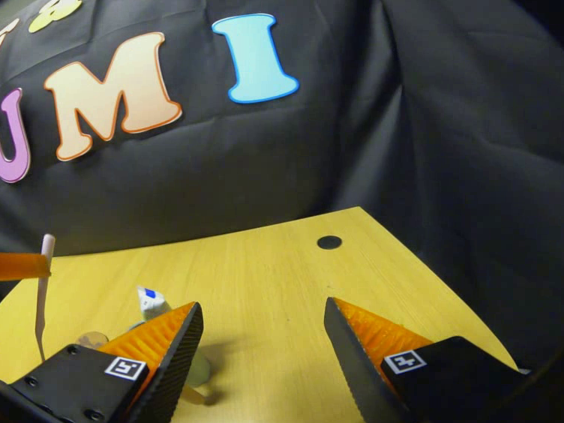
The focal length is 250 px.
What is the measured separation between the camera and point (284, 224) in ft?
2.11

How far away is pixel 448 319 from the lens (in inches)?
9.87

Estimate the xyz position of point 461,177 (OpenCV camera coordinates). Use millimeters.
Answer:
(502, -100, 525)

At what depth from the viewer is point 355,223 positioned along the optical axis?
0.58m

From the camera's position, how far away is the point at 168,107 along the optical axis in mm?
486

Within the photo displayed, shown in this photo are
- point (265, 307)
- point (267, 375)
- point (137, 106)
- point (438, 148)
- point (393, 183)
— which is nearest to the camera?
point (267, 375)

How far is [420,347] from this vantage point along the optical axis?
0.244 ft

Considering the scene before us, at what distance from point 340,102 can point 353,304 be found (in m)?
0.55

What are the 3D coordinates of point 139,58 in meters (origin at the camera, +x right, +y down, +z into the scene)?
(-0.348, -0.439, 0.406)

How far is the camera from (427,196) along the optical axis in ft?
2.22

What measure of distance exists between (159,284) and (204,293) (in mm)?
118

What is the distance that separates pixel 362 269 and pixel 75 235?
2.571 feet

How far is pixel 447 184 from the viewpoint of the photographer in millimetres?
583

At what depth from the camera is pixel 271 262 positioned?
0.48m

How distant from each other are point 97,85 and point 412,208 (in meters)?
1.03

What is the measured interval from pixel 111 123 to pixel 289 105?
452mm

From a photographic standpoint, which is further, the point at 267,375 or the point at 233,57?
the point at 233,57

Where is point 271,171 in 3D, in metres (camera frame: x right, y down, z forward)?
(-0.027, -0.116, 0.606)

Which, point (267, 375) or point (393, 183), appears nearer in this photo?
point (267, 375)

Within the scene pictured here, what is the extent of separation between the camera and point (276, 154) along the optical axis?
1.942 ft

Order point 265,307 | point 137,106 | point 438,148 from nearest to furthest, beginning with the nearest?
1. point 265,307
2. point 137,106
3. point 438,148

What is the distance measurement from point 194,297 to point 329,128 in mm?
553

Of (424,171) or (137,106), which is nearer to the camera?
(137,106)
